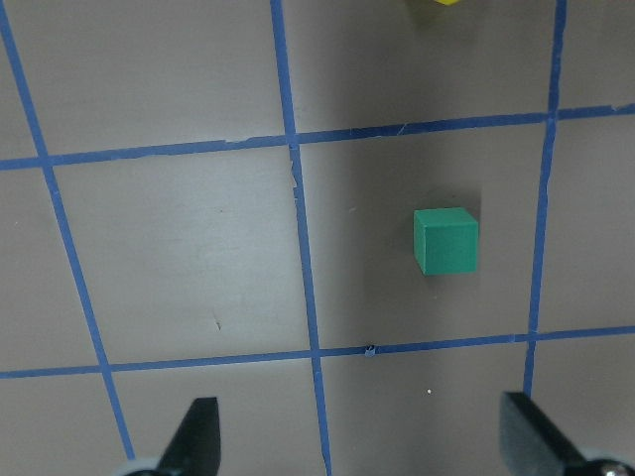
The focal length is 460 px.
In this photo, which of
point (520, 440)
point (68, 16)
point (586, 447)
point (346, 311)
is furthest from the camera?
point (586, 447)

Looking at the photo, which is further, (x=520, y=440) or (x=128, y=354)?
(x=128, y=354)

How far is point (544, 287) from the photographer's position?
1.598 ft

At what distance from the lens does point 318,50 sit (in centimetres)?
40.8

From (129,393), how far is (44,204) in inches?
9.25

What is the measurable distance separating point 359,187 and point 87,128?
26.3 centimetres

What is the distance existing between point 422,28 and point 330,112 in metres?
0.106

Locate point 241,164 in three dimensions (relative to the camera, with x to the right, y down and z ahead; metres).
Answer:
(-0.076, -0.073, 0.443)

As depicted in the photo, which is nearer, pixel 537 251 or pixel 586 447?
pixel 537 251

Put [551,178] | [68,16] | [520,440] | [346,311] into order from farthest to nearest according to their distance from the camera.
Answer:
[346,311] → [551,178] → [68,16] → [520,440]

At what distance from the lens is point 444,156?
1.442 feet

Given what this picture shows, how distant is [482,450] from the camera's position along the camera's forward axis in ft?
1.854

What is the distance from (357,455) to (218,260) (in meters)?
0.303

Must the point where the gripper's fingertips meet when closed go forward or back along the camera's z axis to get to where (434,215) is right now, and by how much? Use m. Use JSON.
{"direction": "forward", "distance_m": 0.278}

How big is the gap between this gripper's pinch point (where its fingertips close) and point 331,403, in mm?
404

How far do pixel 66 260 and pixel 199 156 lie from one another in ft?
0.604

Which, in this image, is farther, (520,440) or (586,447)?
(586,447)

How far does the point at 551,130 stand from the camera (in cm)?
43.1

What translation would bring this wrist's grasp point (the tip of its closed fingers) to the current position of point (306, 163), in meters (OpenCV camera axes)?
(-0.026, -0.131, 0.282)

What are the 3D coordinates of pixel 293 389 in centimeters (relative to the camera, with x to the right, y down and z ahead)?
(-3.1, 17.4, 53.5)

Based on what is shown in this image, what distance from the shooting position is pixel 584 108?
0.423m

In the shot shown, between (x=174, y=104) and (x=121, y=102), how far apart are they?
4.8cm

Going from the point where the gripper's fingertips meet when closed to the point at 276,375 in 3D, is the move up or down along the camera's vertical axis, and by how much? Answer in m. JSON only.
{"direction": "down", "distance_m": 0.098}

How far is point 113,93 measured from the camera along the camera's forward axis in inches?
16.59

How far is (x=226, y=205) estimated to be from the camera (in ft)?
1.503

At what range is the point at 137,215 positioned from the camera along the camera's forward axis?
46.2 centimetres

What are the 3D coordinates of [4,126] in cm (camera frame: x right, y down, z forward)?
(-29.8, -10.7, 43.2)
